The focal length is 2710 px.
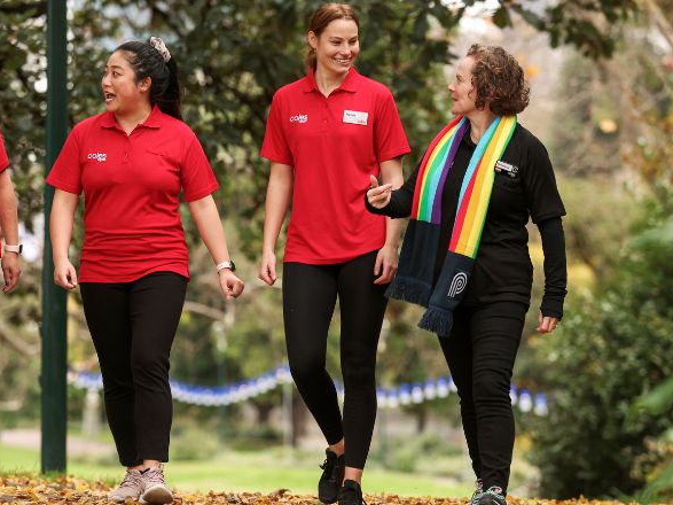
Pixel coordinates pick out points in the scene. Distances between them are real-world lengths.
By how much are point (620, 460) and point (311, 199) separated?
1560 cm

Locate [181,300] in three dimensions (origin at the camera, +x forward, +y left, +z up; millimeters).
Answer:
(11551, 660, -203)

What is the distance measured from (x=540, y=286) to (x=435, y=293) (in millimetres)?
43557

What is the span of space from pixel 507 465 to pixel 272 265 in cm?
152

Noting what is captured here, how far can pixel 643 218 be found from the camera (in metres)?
29.9

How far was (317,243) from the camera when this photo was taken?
11.4m

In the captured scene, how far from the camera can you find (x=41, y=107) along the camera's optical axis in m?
19.9

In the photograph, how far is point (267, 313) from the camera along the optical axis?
54791mm

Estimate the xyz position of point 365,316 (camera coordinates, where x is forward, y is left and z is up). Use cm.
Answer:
(1138, -12, -27)

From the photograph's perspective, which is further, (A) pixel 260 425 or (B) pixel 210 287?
(A) pixel 260 425

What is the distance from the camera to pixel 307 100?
11612 mm

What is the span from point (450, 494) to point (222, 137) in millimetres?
11552

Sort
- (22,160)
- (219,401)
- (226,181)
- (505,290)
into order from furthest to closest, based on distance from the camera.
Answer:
(219,401), (226,181), (22,160), (505,290)

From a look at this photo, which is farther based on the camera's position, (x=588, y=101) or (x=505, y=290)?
(x=588, y=101)

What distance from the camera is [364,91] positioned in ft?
37.9

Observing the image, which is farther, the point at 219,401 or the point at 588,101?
the point at 588,101

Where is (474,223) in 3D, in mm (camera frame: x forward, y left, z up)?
(10813, -548, 116)

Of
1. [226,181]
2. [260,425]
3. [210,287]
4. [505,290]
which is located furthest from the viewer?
[260,425]

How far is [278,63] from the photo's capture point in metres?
19.9

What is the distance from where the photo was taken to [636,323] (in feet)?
89.5

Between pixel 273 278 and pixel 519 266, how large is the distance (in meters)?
1.36

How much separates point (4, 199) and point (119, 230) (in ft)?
3.10

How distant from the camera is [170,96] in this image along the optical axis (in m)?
11.9
